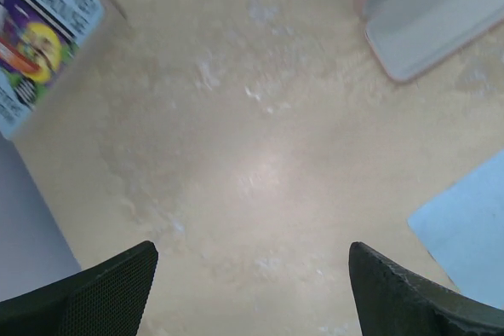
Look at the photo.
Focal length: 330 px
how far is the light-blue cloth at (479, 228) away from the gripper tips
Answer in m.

0.286 metres

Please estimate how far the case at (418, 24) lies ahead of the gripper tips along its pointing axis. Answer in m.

0.243 metres

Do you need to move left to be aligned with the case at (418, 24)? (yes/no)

no

